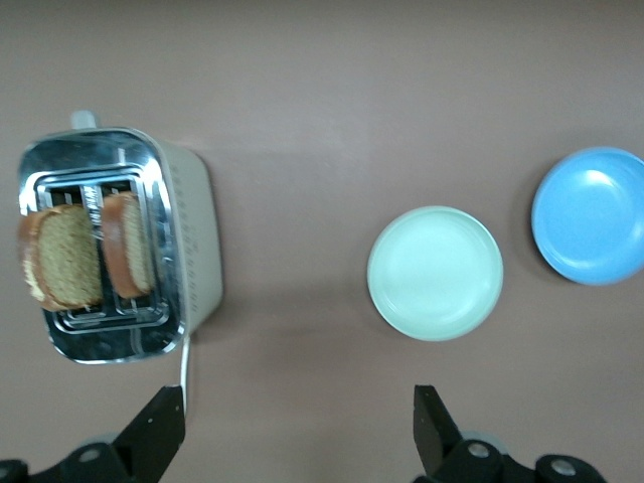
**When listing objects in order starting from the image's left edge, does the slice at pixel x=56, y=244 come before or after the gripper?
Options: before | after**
before

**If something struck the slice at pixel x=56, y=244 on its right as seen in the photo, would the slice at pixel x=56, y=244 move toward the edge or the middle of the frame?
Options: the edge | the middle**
the edge

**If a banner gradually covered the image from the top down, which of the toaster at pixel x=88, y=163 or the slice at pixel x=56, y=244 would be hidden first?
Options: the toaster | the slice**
the toaster

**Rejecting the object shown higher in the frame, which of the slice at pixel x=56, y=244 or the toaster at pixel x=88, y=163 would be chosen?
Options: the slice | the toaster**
the slice

